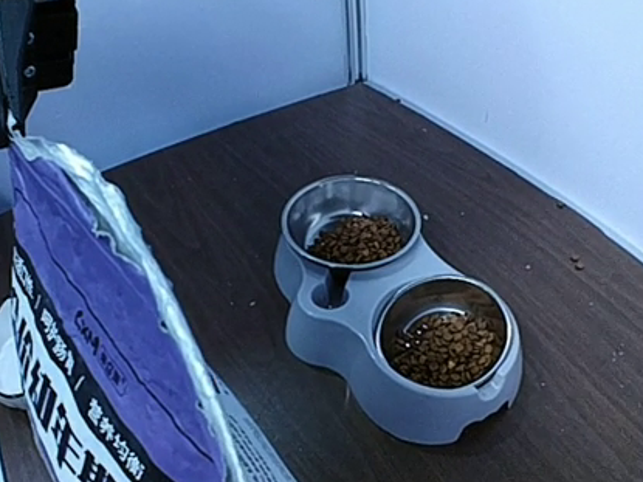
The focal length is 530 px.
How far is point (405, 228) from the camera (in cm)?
52.1
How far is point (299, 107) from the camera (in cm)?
85.2
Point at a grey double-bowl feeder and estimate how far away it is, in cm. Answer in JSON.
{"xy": [350, 309], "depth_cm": 44.8}
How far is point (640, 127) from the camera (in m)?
0.474
